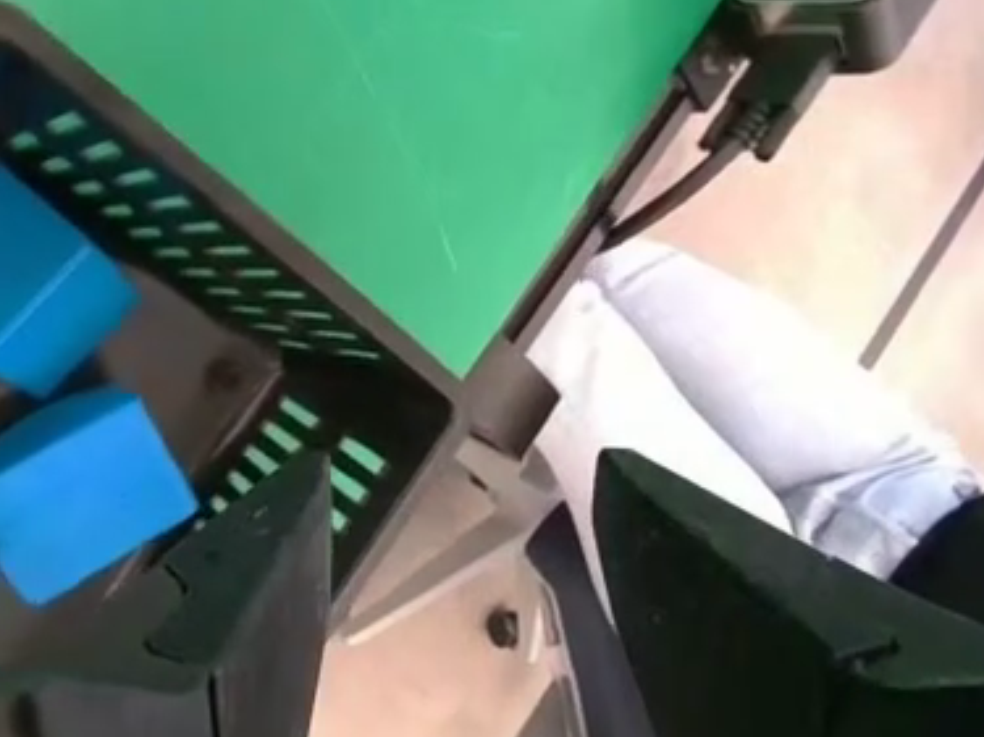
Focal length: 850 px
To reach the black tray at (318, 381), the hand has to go left.
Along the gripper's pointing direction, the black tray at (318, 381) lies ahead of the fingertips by 8.0 cm.
